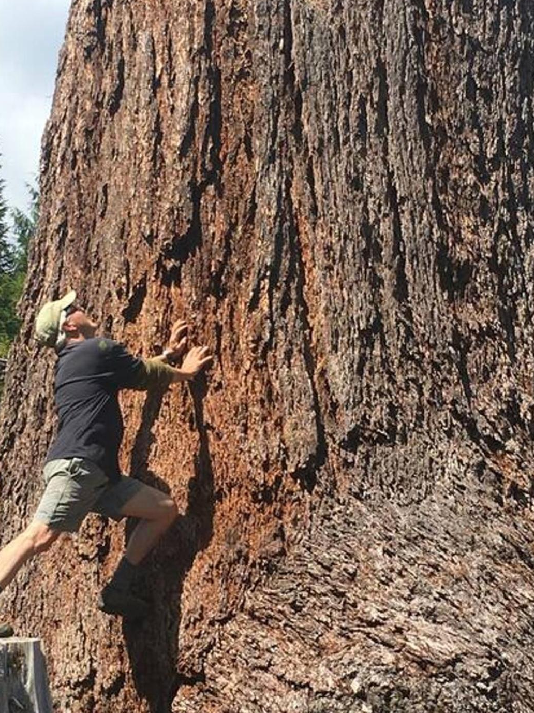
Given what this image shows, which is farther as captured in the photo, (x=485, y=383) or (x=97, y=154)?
(x=97, y=154)

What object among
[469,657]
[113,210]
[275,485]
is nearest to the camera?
[469,657]

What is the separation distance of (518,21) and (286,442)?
7.18 ft

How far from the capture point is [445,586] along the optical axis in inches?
137

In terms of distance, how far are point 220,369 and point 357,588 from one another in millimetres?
1101

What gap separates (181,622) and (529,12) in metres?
3.05

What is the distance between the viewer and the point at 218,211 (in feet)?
14.1

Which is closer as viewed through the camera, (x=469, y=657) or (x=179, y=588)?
(x=469, y=657)

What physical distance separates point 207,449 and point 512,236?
153 cm

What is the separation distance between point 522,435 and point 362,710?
126 centimetres

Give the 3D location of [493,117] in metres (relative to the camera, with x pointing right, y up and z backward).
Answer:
(0.97, 1.03, -4.36)

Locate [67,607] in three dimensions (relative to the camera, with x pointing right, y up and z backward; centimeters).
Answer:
(-83, -104, -422)

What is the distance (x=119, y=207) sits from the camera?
456 cm

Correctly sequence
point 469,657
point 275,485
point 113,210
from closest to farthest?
point 469,657 < point 275,485 < point 113,210

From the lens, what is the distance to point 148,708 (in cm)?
390

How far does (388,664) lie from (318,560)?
517mm

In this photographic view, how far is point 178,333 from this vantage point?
13.9 ft

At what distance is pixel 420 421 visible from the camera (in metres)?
3.86

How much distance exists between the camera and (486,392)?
394 centimetres

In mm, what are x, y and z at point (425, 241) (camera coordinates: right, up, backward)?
(640, 465, -4109)

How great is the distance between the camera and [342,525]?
372 cm

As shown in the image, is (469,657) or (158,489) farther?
(158,489)

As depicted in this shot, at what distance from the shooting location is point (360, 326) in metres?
3.99
